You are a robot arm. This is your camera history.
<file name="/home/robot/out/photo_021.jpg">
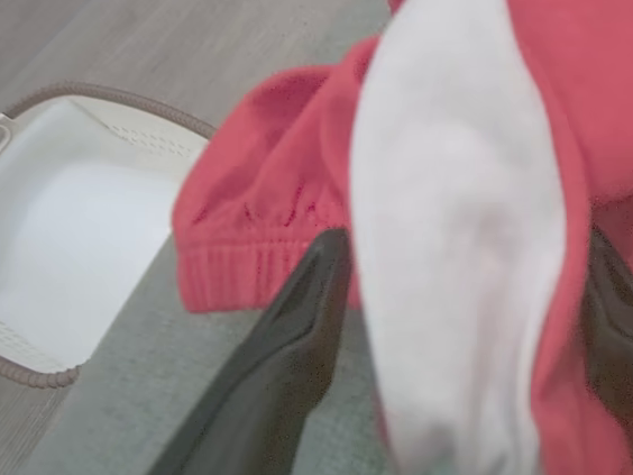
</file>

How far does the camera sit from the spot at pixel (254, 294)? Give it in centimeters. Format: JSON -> {"value_cm": 12.7}
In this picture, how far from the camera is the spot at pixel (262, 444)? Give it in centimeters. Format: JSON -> {"value_cm": 7.2}
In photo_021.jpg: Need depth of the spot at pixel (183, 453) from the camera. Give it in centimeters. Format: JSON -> {"value_cm": 7.0}
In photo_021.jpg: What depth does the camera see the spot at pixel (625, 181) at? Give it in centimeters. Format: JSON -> {"value_cm": 7.8}
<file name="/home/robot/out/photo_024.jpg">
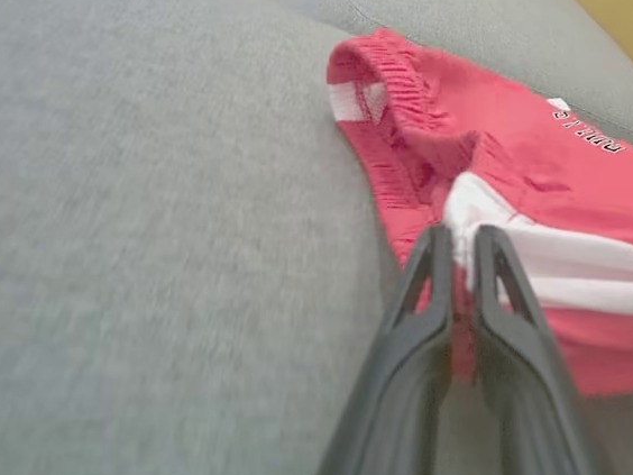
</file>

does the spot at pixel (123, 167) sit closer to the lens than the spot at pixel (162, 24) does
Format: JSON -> {"value": true}
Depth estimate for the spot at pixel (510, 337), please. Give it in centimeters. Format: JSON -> {"value_cm": 7.5}
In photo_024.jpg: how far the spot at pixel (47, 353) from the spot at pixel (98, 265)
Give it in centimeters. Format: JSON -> {"value_cm": 2.7}
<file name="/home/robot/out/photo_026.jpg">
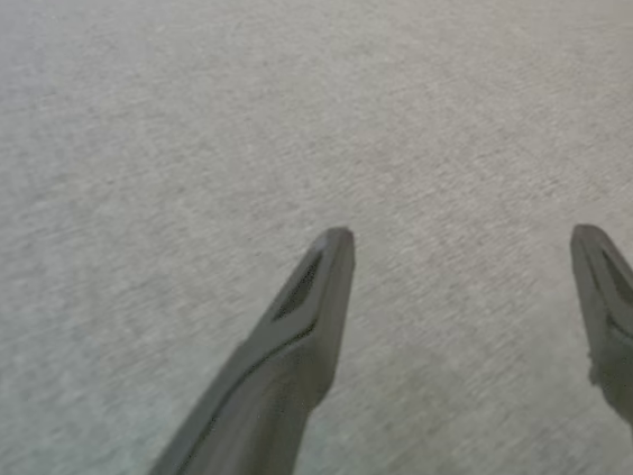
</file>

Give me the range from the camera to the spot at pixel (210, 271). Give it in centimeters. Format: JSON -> {"value_cm": 13.4}
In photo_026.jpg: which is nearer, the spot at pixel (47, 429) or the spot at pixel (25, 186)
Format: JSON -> {"value": "spot at pixel (47, 429)"}
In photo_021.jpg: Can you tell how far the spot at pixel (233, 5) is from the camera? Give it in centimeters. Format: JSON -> {"value_cm": 86.2}
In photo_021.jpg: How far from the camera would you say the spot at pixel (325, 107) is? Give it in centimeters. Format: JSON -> {"value_cm": 12.2}
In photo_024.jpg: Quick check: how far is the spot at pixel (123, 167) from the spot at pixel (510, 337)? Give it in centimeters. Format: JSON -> {"value_cm": 14.9}
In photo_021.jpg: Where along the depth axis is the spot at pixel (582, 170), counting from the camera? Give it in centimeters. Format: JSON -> {"value_cm": 7.8}
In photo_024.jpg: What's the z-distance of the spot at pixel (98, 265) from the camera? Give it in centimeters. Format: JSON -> {"value_cm": 16.4}
